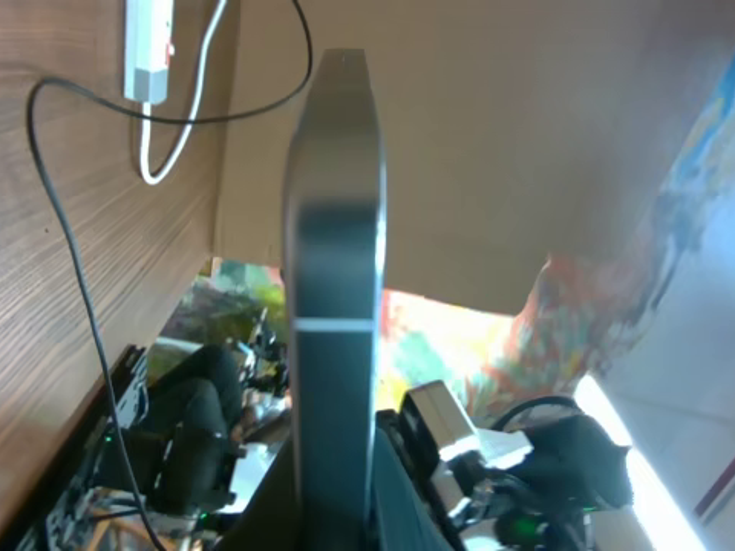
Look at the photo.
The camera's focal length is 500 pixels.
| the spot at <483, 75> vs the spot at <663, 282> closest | spot at <483, 75> |
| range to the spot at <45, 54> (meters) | 0.31 |
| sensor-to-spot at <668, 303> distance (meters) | 2.79 |
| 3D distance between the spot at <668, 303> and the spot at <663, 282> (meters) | 0.12 |
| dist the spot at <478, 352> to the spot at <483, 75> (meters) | 2.26 |
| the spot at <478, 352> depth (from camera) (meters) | 2.90 |
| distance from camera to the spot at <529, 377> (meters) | 3.01 |
